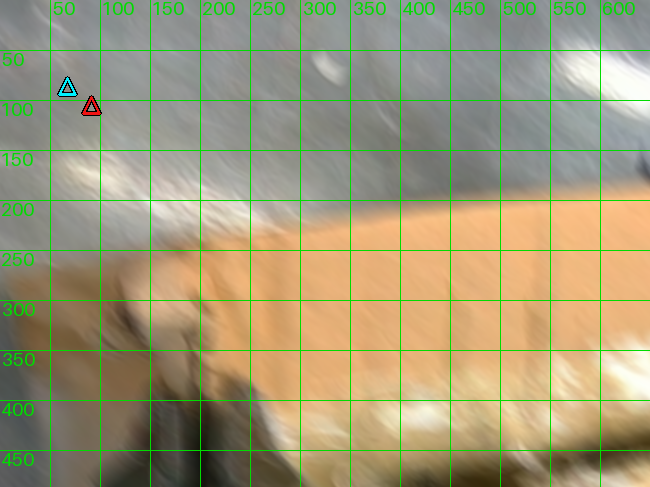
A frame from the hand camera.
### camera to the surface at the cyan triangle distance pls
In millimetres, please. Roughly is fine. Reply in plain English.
I'd estimate 262 millimetres.

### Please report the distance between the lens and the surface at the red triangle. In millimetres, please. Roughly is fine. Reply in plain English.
The surface at the red triangle sits about 265 millimetres away.

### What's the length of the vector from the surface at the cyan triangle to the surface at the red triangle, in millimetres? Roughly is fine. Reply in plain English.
I'd say 9 millimetres.

